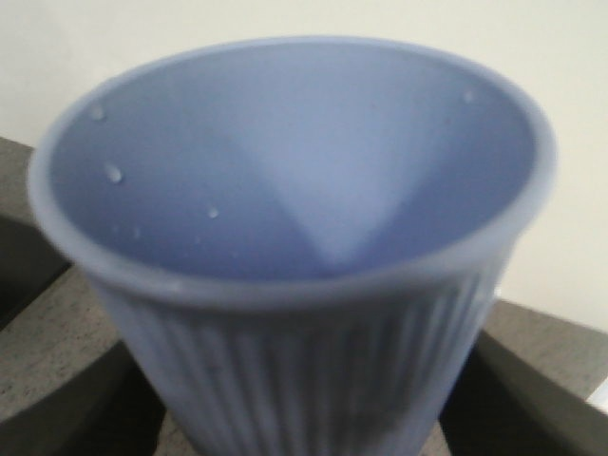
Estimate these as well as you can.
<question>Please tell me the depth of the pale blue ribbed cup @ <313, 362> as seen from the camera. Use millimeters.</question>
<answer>Its depth is about 58 mm.</answer>
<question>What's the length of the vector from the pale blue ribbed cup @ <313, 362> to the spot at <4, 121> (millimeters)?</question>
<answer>Somewhere around 537 mm.</answer>
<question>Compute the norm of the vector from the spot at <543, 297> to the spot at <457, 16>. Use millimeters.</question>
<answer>~259 mm</answer>
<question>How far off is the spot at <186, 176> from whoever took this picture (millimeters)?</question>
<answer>Depth: 111 mm.</answer>
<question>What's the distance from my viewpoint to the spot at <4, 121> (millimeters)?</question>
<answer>About 480 mm from the camera.</answer>
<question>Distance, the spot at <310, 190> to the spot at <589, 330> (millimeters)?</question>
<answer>Straight line: 391 mm.</answer>
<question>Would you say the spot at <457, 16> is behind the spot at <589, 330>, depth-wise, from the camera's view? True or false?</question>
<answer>false</answer>
